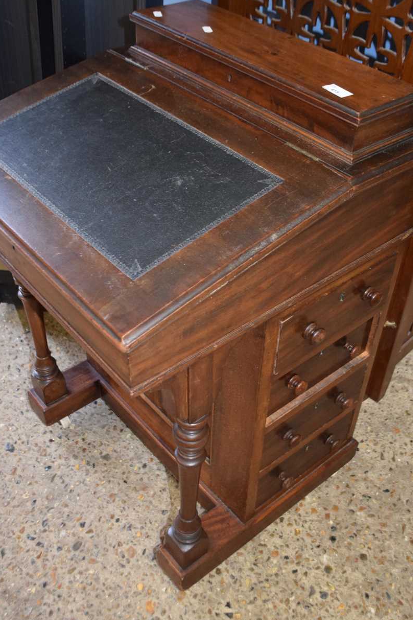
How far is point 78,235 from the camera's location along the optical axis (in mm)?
1310

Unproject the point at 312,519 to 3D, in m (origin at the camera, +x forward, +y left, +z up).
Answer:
(2.02, -0.32, -0.62)

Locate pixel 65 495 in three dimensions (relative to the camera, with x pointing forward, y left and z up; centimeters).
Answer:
(206, 43, -56)

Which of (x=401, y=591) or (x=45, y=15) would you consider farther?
(x=45, y=15)

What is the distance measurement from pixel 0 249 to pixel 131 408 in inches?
32.8

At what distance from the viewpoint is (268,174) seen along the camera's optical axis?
1.36 metres

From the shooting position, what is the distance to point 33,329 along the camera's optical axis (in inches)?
82.6

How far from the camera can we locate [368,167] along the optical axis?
1361mm

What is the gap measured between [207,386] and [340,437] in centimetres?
80

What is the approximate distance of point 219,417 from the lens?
5.77 feet

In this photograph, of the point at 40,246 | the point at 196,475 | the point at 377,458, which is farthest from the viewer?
the point at 377,458

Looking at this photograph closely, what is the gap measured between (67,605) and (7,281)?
129cm

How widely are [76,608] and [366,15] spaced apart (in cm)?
173

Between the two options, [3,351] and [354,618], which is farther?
[3,351]

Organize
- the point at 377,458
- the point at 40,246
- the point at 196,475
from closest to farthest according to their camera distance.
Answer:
the point at 40,246, the point at 196,475, the point at 377,458

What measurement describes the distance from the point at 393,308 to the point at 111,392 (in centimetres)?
98

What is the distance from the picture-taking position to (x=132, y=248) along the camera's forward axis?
1.26m

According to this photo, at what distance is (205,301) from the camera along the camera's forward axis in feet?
3.93

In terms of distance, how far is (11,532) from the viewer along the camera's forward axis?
1963mm

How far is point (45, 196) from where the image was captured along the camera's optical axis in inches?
55.5

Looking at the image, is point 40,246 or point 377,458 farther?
point 377,458

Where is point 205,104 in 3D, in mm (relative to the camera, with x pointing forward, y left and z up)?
(1575, 1, 481)

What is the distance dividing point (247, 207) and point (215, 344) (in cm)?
27
